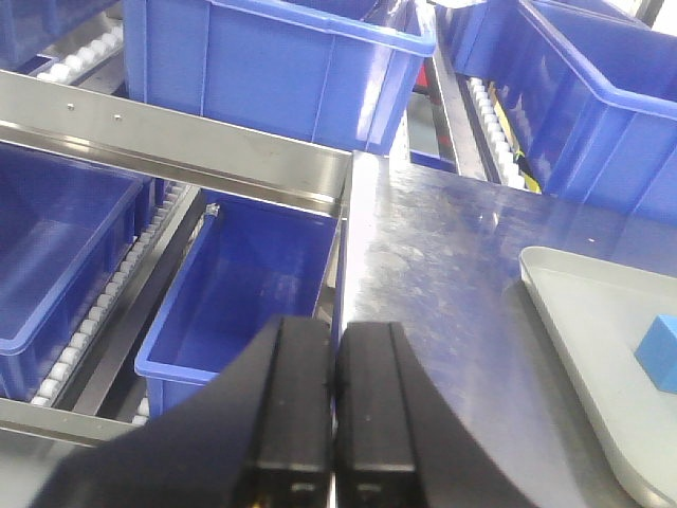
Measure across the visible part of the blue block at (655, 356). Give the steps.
True span: about 4.3 cm
Opposite edges: (655, 318), (655, 386)
Span in the image = 386 - 318 = 68 px
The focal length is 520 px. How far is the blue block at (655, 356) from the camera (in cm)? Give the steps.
Depth = focal length * true span / span in the image = 520 * 4.3 / 68 = 32.9 cm
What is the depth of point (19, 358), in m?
0.76
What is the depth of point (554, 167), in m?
0.64
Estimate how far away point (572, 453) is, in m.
0.28
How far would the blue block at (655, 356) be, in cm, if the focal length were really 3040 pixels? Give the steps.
Depth = focal length * true span / span in the image = 3040 * 4.3 / 68 = 192.2 cm
